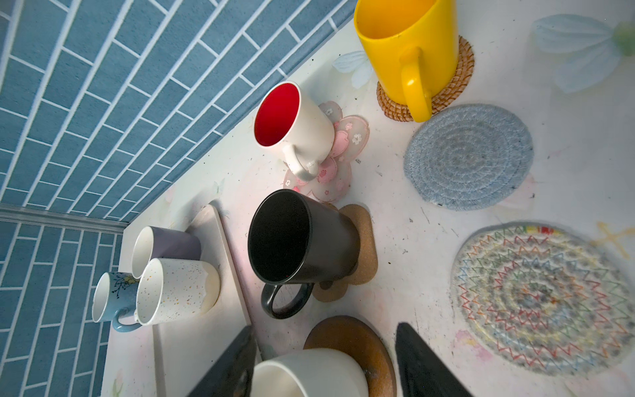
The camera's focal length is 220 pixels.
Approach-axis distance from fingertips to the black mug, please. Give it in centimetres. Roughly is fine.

10 centimeters

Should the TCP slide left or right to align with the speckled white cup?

Left

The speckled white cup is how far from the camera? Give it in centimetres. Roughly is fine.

34 centimeters

